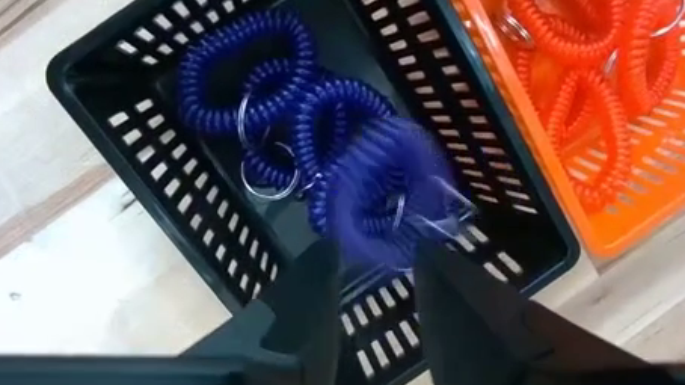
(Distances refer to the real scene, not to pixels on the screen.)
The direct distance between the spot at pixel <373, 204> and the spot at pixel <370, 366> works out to 6.2 centimeters.
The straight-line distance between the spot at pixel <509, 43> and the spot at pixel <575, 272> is 12.4 centimeters.
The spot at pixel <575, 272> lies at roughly 24.8 centimeters from the camera.
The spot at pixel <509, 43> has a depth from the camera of 19.7 centimeters.
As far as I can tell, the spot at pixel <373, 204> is 17.3 centimeters from the camera.
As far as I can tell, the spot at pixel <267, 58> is 18.7 centimeters from the camera.
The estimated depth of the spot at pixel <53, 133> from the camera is 18.9 centimeters.
